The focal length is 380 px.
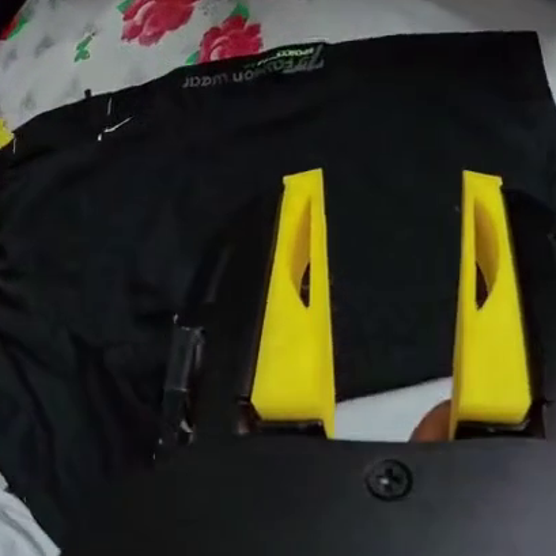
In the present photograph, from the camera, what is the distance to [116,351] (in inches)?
15.64

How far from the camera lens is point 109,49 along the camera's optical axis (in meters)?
0.518

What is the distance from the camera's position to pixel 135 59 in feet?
1.599

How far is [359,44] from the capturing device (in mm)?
355

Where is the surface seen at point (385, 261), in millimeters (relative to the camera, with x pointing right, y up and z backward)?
(90, 12, -317)

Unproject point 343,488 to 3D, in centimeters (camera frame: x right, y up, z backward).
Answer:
(0.8, -3.0, -5.2)

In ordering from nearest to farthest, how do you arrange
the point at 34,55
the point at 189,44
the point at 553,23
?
the point at 553,23
the point at 189,44
the point at 34,55

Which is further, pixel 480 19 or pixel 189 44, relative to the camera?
pixel 189 44

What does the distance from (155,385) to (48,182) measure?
1.037ft

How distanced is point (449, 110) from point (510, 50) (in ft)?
0.336

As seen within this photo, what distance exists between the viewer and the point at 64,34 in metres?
0.589

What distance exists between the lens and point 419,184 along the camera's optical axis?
314mm

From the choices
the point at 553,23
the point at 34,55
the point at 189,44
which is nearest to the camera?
the point at 553,23

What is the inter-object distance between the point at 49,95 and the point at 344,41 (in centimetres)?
51.5

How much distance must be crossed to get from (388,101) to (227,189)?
18.5cm

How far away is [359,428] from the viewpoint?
31.0 centimetres

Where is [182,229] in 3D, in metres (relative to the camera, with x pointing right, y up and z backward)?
(-0.099, 0.047, -0.395)

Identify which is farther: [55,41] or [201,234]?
[55,41]

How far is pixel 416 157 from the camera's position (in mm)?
318

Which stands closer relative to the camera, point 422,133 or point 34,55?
point 422,133

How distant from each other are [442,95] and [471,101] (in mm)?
29

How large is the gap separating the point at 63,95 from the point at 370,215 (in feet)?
1.780

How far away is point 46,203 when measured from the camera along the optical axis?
0.478 m
